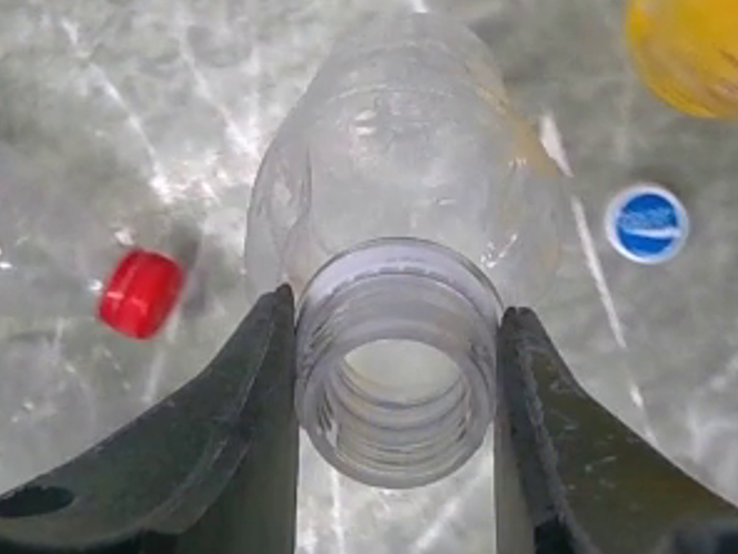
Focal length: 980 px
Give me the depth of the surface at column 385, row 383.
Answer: approx. 0.124 m
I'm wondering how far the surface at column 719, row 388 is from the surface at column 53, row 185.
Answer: approx. 0.278 m
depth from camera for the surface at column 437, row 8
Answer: approx. 0.370 m
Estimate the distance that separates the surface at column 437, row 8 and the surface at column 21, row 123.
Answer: approx. 0.176 m
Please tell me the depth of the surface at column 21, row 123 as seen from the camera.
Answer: approx. 0.407 m
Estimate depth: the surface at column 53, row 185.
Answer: approx. 0.403 m
